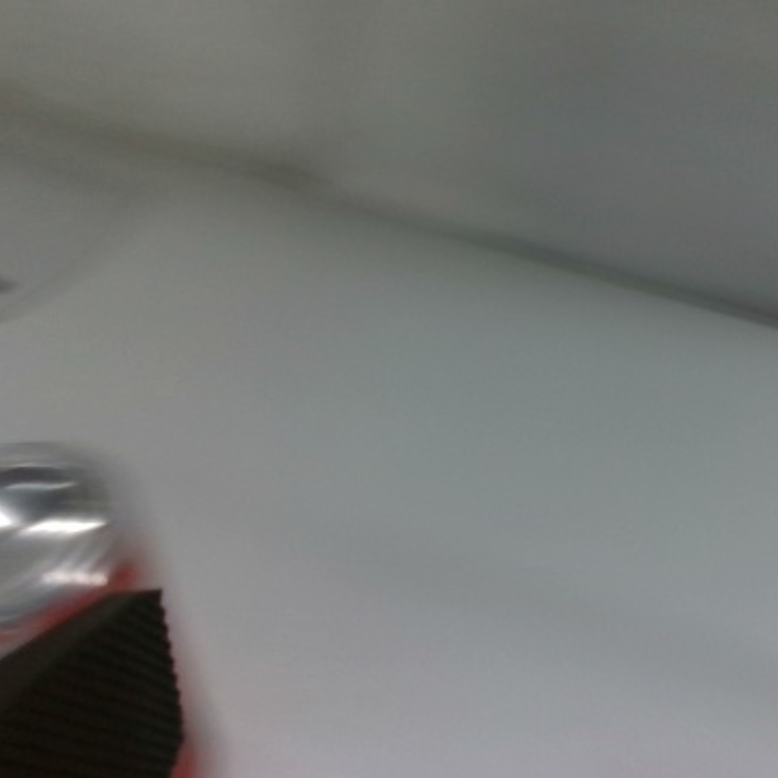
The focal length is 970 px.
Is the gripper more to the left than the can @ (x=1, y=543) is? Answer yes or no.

no

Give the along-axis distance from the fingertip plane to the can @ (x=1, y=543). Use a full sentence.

Counting only the direction the gripper points, the can @ (x=1, y=543) is ahead of the jaw tips by 10.1 centimetres.

